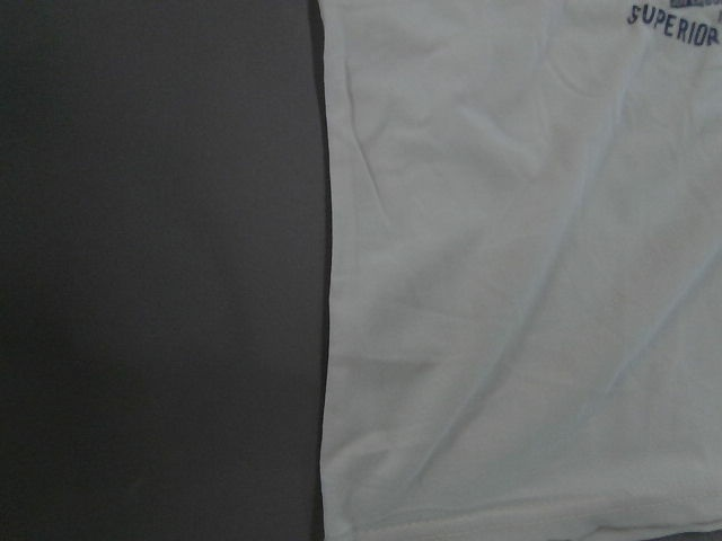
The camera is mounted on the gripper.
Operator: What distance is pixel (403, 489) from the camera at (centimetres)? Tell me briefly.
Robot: The picture puts pixel (403, 489) at a depth of 20.8 centimetres.
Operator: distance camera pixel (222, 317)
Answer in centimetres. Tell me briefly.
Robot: The depth of pixel (222, 317) is 20.2 centimetres.
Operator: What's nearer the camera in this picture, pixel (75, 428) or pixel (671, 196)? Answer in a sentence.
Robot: Of pixel (75, 428) and pixel (671, 196), nearest the camera position is pixel (75, 428).
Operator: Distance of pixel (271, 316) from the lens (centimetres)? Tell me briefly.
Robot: From the lens, pixel (271, 316) is about 20.5 centimetres away.
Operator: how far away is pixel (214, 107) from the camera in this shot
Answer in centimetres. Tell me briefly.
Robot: In camera coordinates, pixel (214, 107) has a depth of 20.6 centimetres.
